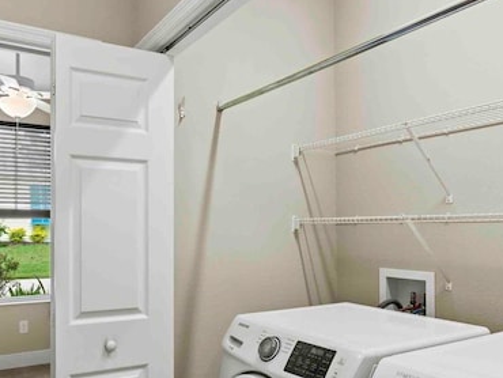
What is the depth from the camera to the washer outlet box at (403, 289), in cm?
219.9
